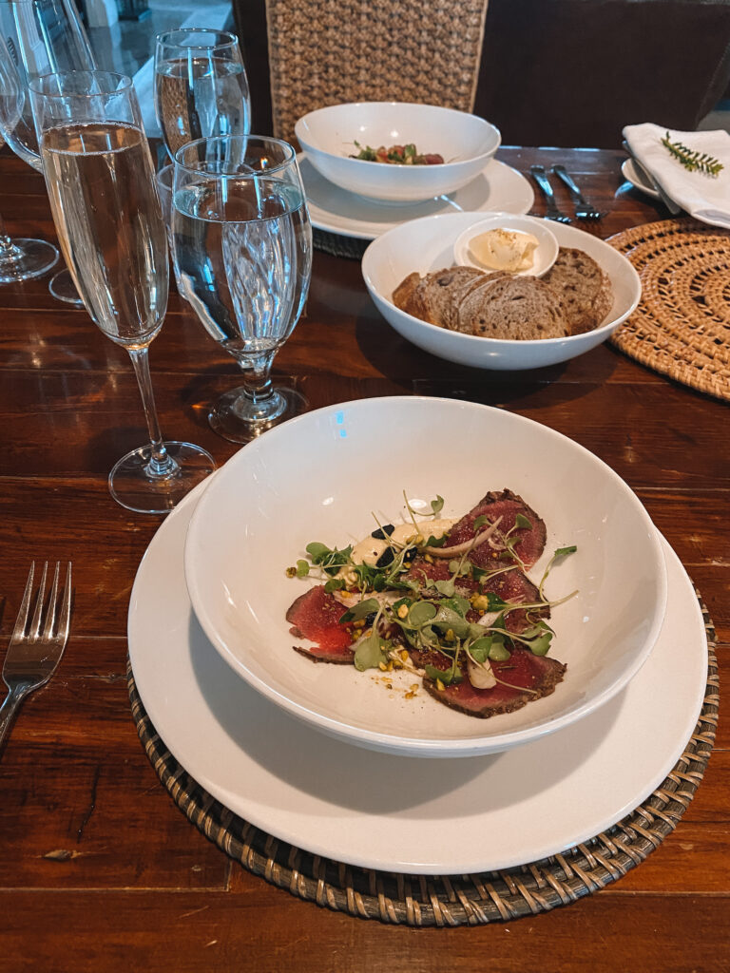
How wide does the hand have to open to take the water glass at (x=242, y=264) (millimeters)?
roughly 83 millimeters
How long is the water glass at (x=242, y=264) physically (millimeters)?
roughly 187 millimeters
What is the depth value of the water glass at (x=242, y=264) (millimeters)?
roughly 574 millimeters
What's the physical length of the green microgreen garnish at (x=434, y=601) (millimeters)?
roughly 137 millimeters
